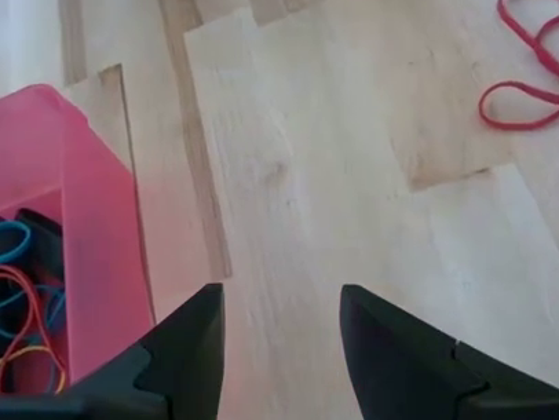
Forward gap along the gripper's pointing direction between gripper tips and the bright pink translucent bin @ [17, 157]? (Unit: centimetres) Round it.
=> 14 centimetres
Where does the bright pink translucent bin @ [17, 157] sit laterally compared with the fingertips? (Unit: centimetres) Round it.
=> left: 13 centimetres
